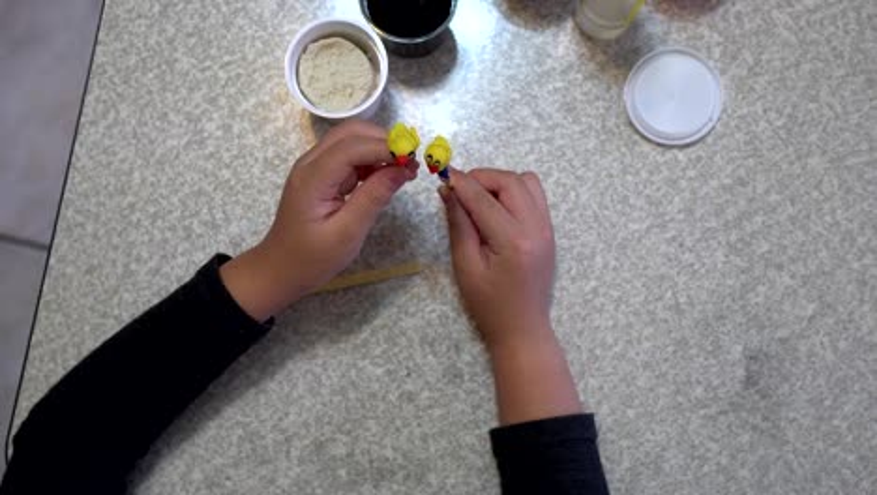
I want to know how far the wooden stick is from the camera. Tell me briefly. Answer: Looks like 832 mm.
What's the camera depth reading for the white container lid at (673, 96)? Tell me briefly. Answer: Approximately 848 mm.
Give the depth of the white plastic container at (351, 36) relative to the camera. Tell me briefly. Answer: It's about 820 mm away.
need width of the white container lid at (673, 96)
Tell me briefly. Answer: Around 72 mm, I'd say.
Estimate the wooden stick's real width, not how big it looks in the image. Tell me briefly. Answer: Roughly 8 mm.
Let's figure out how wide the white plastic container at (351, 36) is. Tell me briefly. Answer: 72 mm wide.
